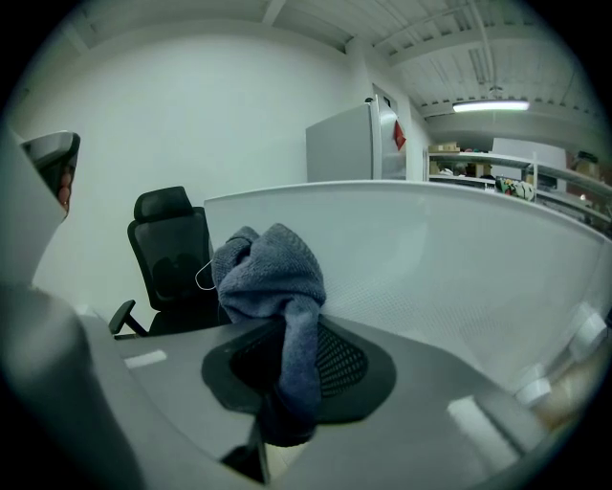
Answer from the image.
Is the spot at x=302, y=180 in excess of 0.66 m from the lens?
Yes.
Compute the depth of the spot at x=424, y=158 in camera coordinates.
2.008 m, roughly.
please estimate depth for the spot at x=316, y=141
Roughly 0.836 m.
Do you think the spot at x=354, y=114 or the spot at x=242, y=180 is closer to the camera?
The spot at x=354, y=114 is the nearer one.
Work out how far the spot at x=197, y=176 is from the camera's viewpoint.
The camera is 0.728 m from the spot at x=197, y=176.
How far off is the spot at x=191, y=173 from whoever took this picture?
I'd estimate 0.705 m.
